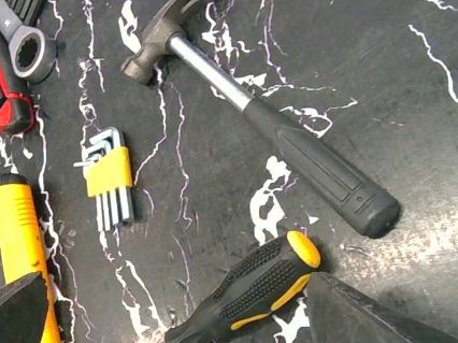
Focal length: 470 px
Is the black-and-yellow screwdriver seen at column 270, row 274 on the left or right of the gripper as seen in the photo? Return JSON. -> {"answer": "right"}
